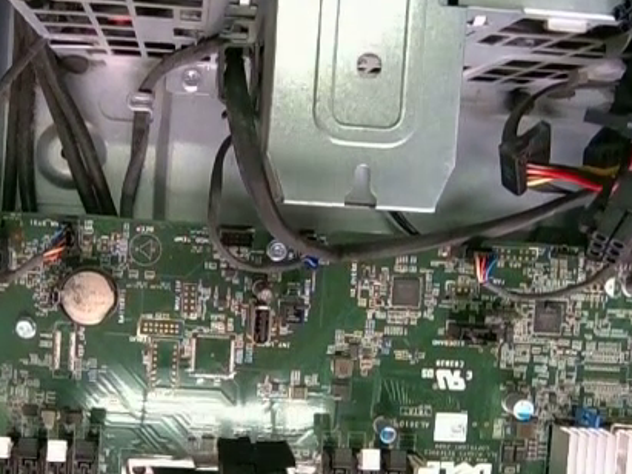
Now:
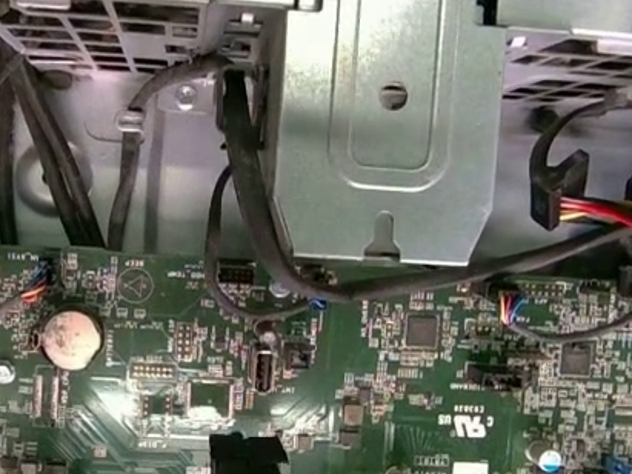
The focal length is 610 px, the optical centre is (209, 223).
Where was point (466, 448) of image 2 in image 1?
[447, 400]
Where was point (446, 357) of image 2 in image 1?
[429, 316]
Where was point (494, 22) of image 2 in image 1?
[456, 3]
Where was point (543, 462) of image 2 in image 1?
[517, 411]
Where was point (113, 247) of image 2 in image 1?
[124, 215]
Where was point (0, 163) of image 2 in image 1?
[23, 140]
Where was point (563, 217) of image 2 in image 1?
[530, 183]
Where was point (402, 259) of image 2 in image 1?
[377, 206]
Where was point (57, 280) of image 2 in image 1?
[75, 244]
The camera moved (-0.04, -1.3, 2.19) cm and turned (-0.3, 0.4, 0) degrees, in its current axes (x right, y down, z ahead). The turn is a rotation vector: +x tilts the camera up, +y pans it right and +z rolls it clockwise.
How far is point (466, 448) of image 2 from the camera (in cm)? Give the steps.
Same point in image 1: (447, 400)
Lens distortion: small
Without the rotation = (447, 400) rotated by (0.3, -0.4, 0) degrees = (442, 396)
Parallax in y = 396 − 448 = -52 px
Pixels from centre = 396 − 223 = 173 px
Depth = (focal length × move down − pixels from centre × move ahead) ÷ parallax = (610 × (-1.3) − 173 × 2.19) ÷ (-52) = (-793 − 378.87) ÷ (-52) = -1171.87 ÷ (-52) = 22.5 cm
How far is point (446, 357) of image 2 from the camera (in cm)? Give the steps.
Same point in image 1: (429, 316)
Lens distortion: small
Without the rotation = (429, 316) rotated by (0.3, -0.4, 0) degrees = (424, 313)
Parallax in y = 313 − 357 = -44 px
Pixels from centre = 313 − 223 = 90 px
Depth = (focal length × move down − pixels from centre × move ahead) ÷ parallax = (610 × (-1.3) − 90 × 2.19) ÷ (-44) = (-793 − 197.1) ÷ (-44) = -990.1 ÷ (-44) = 22.5 cm
